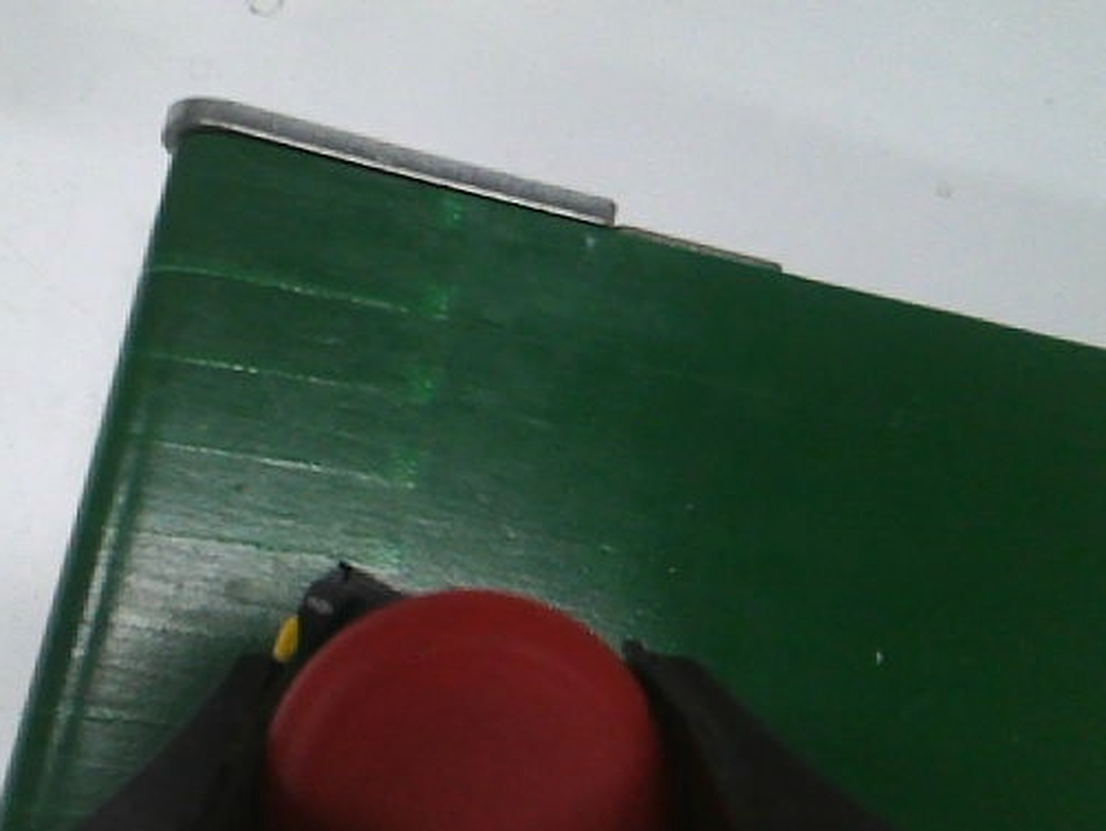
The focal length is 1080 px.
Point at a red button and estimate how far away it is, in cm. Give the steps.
Pixel: (465, 783)
Endpoints: (265, 813), (664, 813)
Size in the image = 664 - 265 = 399 px
Actual size: about 3.7 cm
Depth = focal length * actual size / size in the image = 1080 * 3.7 / 399 = 10.0 cm
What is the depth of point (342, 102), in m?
0.268
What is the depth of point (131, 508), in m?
0.177
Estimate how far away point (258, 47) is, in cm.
26.7
